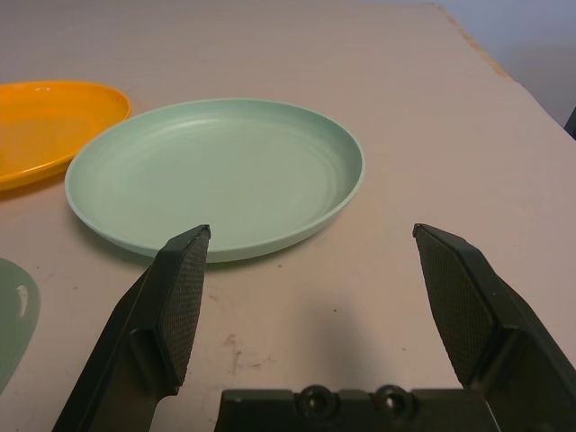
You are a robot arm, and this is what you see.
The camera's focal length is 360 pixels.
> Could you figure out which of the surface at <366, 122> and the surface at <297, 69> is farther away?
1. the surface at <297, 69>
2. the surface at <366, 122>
1
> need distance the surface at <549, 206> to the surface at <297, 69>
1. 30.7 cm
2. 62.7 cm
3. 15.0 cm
1
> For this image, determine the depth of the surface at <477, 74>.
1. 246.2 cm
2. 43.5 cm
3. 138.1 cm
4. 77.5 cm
2
